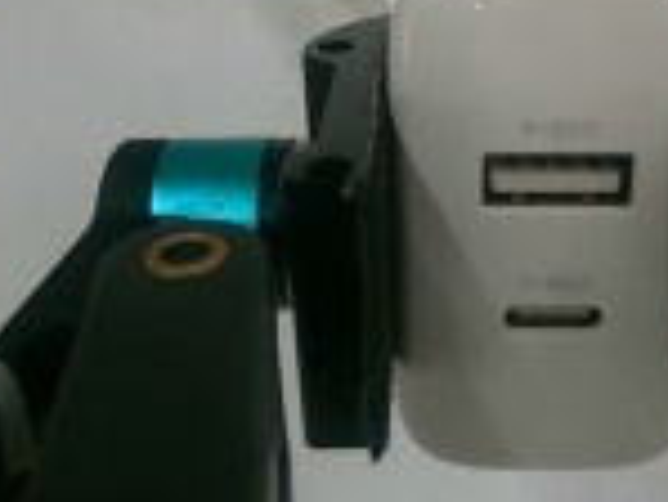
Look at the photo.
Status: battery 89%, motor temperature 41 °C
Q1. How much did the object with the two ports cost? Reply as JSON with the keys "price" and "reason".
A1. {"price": null, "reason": "The price can't be told from the photo."}

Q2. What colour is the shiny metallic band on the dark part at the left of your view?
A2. The shiny band is teal blue.

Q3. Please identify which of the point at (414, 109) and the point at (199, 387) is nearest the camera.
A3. the point at (199, 387)

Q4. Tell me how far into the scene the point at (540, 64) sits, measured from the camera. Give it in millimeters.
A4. around 93 mm

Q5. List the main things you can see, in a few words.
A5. White charger, black gripper parts, pale surface

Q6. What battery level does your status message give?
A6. 89%

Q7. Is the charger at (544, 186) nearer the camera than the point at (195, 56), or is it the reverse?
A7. the charger at (544, 186)

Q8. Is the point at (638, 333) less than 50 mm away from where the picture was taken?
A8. no

